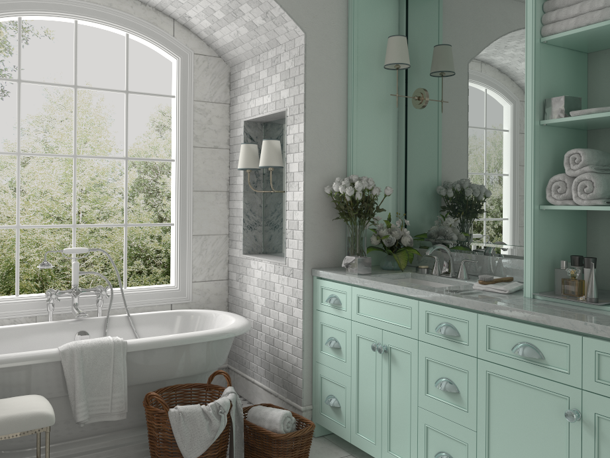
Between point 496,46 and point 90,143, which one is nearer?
point 496,46

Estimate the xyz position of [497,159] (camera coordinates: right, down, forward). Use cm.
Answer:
(117, -43, 357)

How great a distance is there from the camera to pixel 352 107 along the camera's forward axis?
409 centimetres

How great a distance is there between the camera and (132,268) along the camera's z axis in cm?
971

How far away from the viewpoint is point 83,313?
4.03 m

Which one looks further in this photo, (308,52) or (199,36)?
(199,36)

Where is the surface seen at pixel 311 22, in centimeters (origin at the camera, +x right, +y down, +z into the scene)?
(5, -141, 395)

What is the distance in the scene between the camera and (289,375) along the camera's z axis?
4.18 meters

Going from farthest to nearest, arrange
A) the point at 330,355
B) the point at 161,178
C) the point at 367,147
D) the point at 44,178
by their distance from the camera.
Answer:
the point at 161,178, the point at 44,178, the point at 367,147, the point at 330,355

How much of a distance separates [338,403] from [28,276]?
22.0 feet

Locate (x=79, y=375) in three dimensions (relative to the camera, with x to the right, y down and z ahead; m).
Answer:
(-1.25, 0.81, 3.29)

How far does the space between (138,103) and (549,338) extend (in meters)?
8.45

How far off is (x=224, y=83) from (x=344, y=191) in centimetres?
178

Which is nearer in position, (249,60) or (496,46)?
(496,46)

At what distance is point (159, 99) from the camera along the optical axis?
9.79 meters

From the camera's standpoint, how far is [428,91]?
159 inches

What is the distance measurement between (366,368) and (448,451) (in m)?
0.71

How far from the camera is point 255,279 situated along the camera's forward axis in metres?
4.60

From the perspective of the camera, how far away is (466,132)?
377cm

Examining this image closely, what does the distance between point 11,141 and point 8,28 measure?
1677 millimetres

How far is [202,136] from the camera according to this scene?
15.9 ft

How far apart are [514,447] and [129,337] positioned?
2764 millimetres

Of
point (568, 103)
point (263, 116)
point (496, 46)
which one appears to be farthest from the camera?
point (263, 116)
